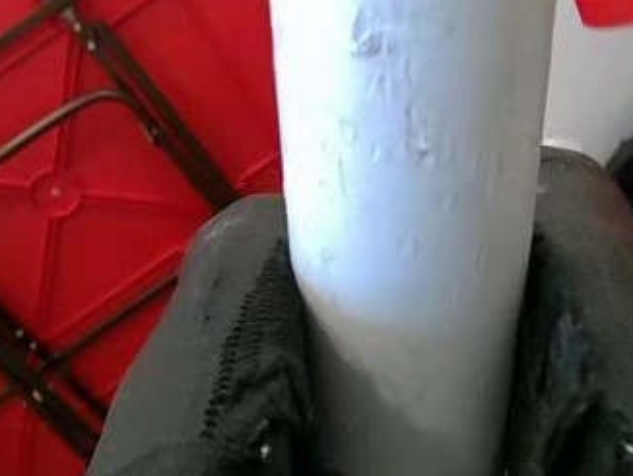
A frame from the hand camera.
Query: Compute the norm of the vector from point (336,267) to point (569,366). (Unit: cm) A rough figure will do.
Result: 2
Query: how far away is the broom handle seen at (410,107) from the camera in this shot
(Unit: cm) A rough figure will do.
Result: 6
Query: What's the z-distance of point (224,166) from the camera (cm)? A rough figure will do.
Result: 104
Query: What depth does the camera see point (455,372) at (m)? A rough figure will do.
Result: 0.07
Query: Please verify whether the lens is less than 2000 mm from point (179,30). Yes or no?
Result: yes
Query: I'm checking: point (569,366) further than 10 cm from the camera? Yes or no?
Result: no
